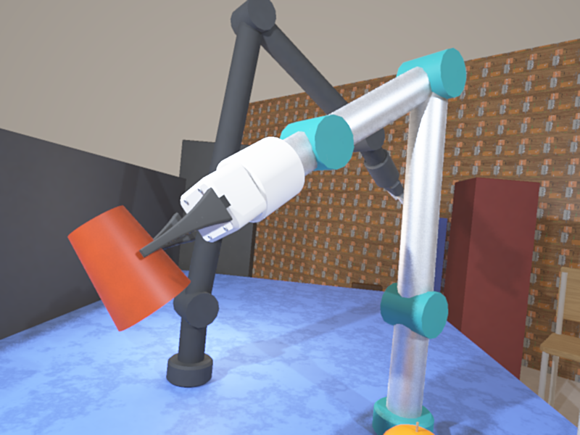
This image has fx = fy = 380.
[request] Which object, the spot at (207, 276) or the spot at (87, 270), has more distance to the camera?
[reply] spot at (207, 276)
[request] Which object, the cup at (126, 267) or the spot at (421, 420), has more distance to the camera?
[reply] spot at (421, 420)
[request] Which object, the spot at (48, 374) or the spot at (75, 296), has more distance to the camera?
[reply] spot at (75, 296)
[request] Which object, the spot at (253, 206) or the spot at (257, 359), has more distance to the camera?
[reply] spot at (257, 359)
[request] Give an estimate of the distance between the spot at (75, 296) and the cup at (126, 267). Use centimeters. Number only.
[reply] 82.9
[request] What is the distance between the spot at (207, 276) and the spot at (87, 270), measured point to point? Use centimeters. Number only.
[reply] 36.1
